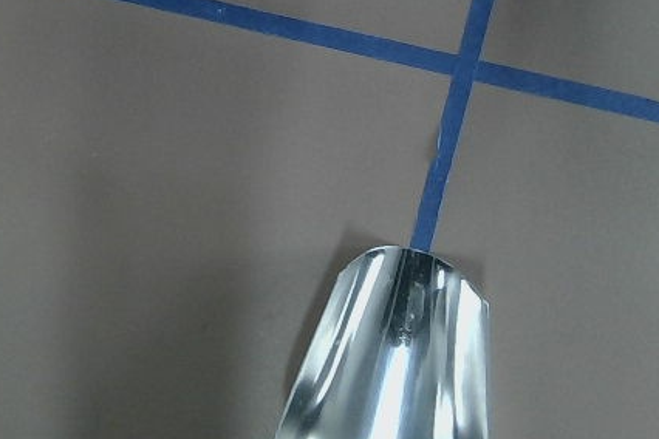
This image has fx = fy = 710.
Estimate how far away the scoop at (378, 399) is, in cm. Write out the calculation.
Actual size ≈ 9.2 cm
Endpoints: (290, 399), (487, 400)
Apparent size = √((487 − 290)² + (400 − 399)²) = 197 px
Depth = focal length × actual size ÷ apparent size = 710 × 9.2 ÷ 197 = 33.2 cm
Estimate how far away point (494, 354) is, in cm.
34.8
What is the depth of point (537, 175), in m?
0.339
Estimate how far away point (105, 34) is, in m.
0.341
